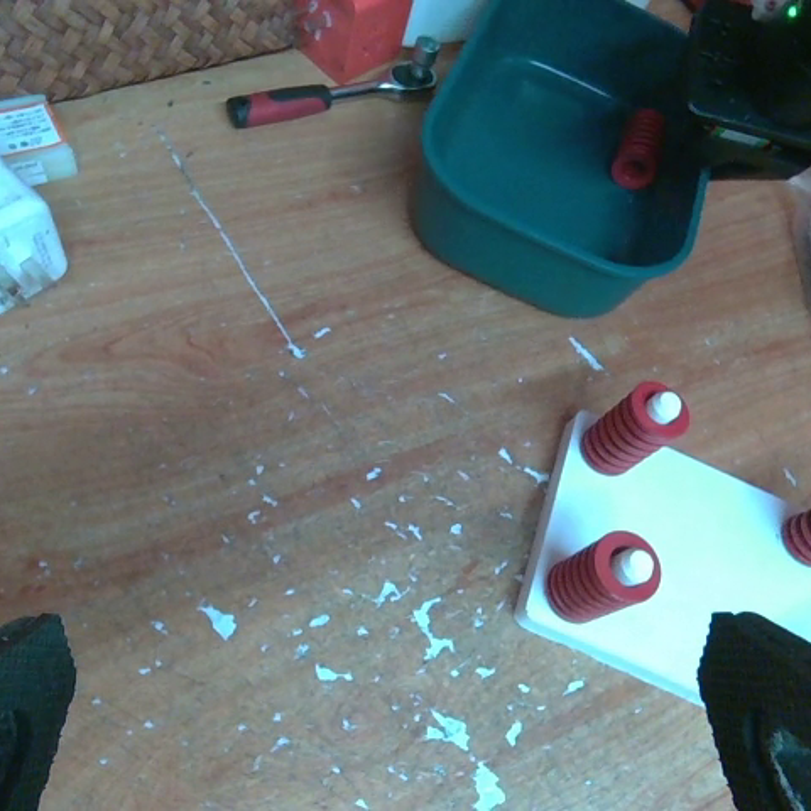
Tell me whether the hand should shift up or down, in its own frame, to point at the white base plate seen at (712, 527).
down
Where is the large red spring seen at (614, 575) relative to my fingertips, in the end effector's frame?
9.1 cm to the right, 10.0 cm down, 13.8 cm forward
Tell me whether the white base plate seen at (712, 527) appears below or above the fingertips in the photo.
above
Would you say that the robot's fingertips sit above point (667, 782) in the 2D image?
yes
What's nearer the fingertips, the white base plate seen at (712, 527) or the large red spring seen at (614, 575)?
the large red spring
